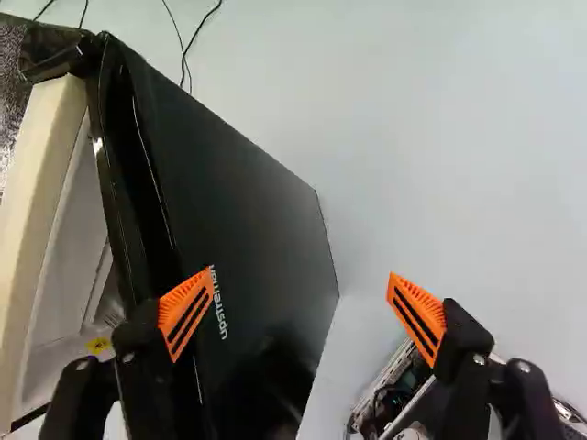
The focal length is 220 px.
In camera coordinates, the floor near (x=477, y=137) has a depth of 79 cm.
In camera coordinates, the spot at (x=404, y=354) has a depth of 74 cm.
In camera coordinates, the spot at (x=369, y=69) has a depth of 88 cm.
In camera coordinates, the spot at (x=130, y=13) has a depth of 121 cm.
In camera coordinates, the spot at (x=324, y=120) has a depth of 93 cm.
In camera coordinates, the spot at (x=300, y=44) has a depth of 95 cm.
